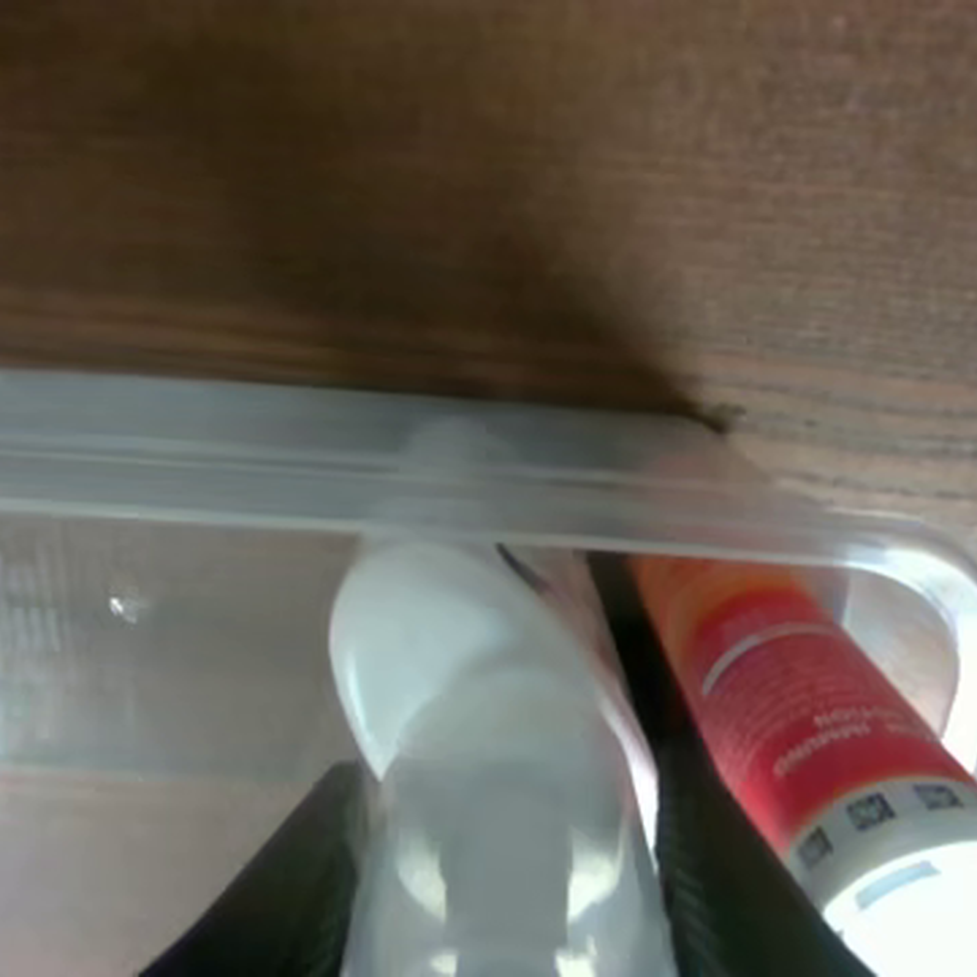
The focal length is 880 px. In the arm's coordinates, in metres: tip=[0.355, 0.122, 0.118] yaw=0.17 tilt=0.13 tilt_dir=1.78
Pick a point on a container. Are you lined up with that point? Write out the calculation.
Container: at (47, 544)
Where the gripper would land: (483, 474)
Gap right in the image ≈ -0.111 m
Gap up in the image ≈ -0.020 m
Image right, in the arm's axes = (cos(yaw), sin(yaw)) = (cos(0.17), sin(0.17)) = (0.986, 0.169)
Image up, in the arm's axes = (-sin(yaw), cos(yaw)) = (-0.169, 0.986)
Move = gap right × image right + gap up × image up = -0.111 × (0.986, 0.169) + (-0.020) × (-0.169, 0.986) = (-0.106, -0.038) m
New position = tip + move = (0.355, 0.122) + (-0.106, -0.038) = (0.249, 0.084) m
Length of the move = √((-0.106)² + (-0.038)²) = 0.113 m
Lined up (within 0.02 m)? 0.113 ≥ 0.02, so no
